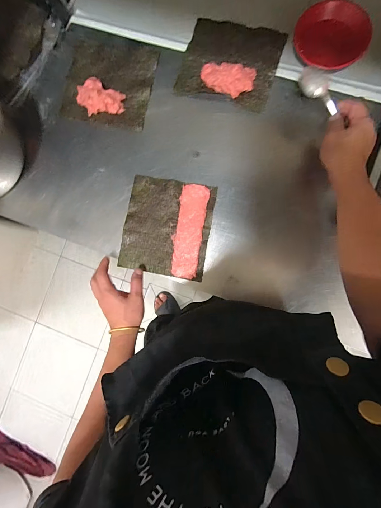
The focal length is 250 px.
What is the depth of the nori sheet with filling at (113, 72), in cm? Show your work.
Edges: (118, 38), (101, 124)
True size ≈ 20.1 cm
Size in pixels = √((118 - 101)² + (124 - 38)²) = 88 px
Distance from the camera = focal length · true size / size in pixels = 250 · 20.1 / 88 = 57.1 cm
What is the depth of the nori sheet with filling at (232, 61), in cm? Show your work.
Edges: (184, 53), (275, 73)
True size ≈ 19.8 cm
Size in pixels = √((275 - 184)² + (73 - 53)²) = 93 px
Distance from the camera = focal length · true size / size in pixels = 250 · 19.8 / 93 = 53.2 cm
